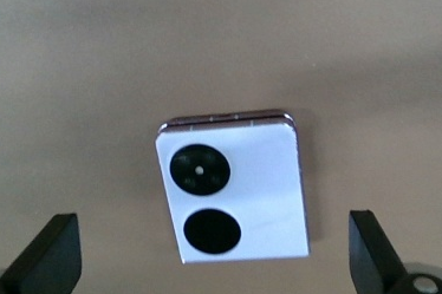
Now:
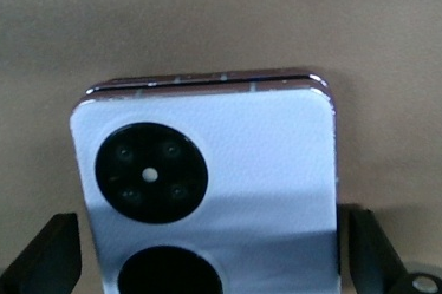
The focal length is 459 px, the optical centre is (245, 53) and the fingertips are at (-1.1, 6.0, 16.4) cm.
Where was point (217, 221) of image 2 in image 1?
[236, 195]
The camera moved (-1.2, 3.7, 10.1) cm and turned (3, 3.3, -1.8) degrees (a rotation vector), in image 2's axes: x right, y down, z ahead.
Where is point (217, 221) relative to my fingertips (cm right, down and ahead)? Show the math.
Match in image 1: (236, 195)
Lens distortion: small, but the point shifts too little to triangulate reliably
Depth by eye ≈ 12.6 cm
Right of the camera = (x − centre x) × depth ÷ focal length = (217 − 245) × 12.6 ÷ 459 = -0.8 cm
Down from the camera = (y − centre y) × depth ÷ focal length = (221 − 53) × 12.6 ÷ 459 = 4.6 cm
Offset = (right, down, depth) − fingertips = (-0.8, 4.6, 12.6) − (-1.1, 6.0, 16.4) = (0.3, -1.4, -3.8) cm
Would the fingertips close on that exact spot? maybe
